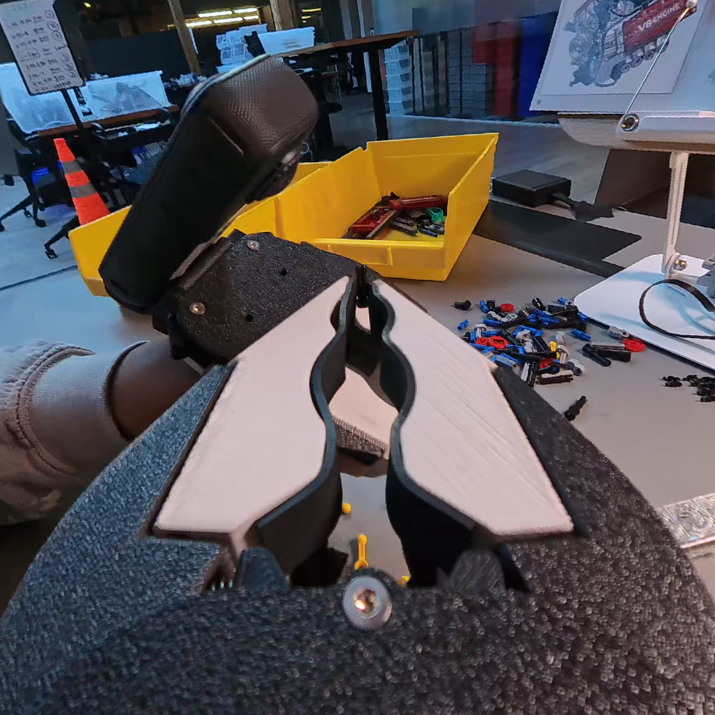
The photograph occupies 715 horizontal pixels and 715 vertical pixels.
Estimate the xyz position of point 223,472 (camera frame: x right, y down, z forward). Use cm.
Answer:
(-2.3, 1.9, 7.4)

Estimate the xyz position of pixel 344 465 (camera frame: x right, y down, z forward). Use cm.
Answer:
(-0.6, 5.0, 20.8)

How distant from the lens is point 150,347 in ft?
0.71

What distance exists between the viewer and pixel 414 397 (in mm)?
89

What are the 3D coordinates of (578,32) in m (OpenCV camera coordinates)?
(0.176, -0.260, 0.316)

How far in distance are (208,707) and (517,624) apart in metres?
0.04

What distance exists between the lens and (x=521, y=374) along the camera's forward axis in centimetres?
33.8

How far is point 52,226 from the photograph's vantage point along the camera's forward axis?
3.46 meters

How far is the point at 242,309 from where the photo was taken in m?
0.17

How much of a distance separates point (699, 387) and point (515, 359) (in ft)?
0.41

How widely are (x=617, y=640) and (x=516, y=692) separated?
0.045 feet

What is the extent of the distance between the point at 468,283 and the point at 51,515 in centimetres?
42.3

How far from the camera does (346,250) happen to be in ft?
1.59

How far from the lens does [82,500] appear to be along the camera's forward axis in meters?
0.07

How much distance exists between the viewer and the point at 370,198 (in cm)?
70.0

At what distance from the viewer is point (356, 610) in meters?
0.05

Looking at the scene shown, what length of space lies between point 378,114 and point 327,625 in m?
3.76
